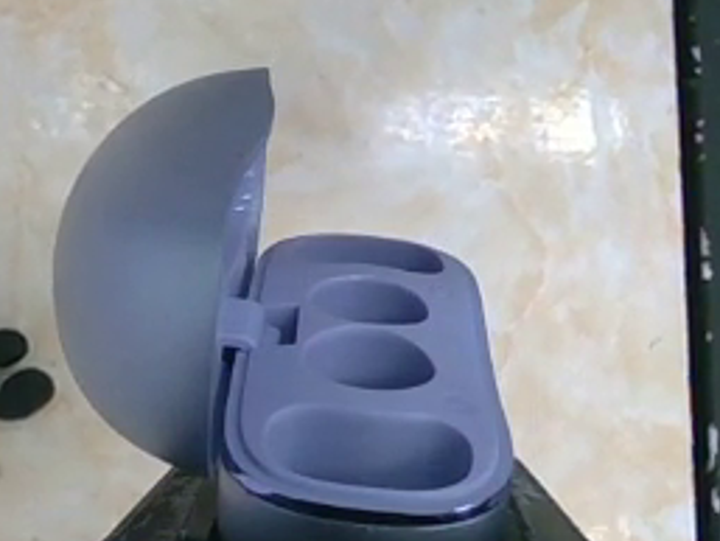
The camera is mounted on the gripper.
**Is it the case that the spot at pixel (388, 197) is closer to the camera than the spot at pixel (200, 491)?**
no

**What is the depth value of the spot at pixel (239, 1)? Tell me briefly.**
In camera coordinates, the spot at pixel (239, 1) has a depth of 38.9 cm.

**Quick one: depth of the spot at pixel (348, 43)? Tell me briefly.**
The distance from the camera to the spot at pixel (348, 43) is 39.5 cm.

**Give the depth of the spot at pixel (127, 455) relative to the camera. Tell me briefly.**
Measured from the camera, the spot at pixel (127, 455) is 35.8 cm away.

